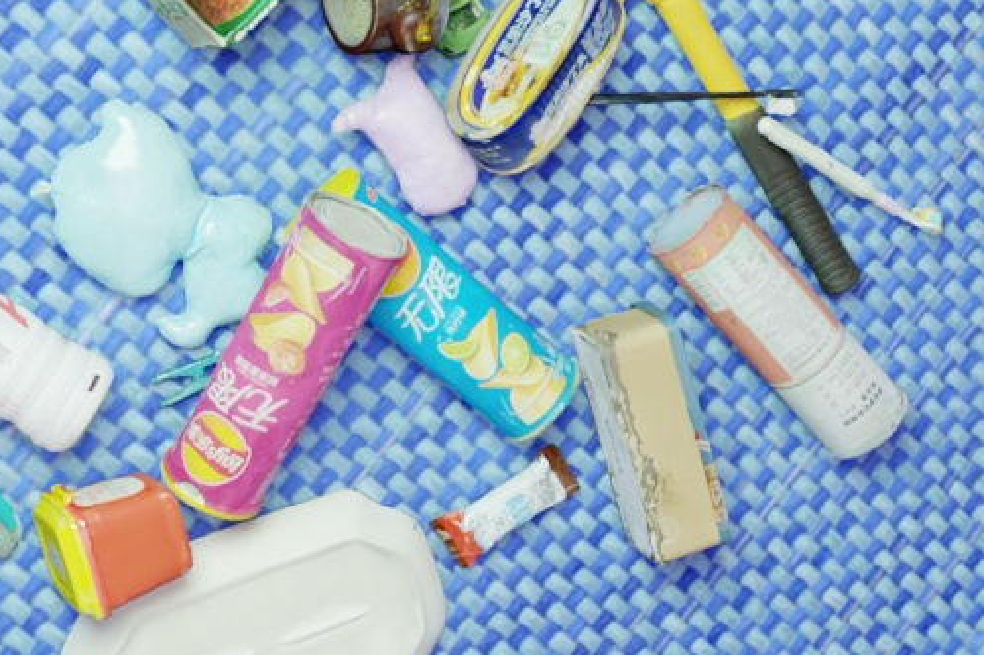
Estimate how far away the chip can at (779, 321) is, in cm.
127.4
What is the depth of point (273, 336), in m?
1.092
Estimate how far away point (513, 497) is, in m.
1.239
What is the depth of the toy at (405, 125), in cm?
119.2
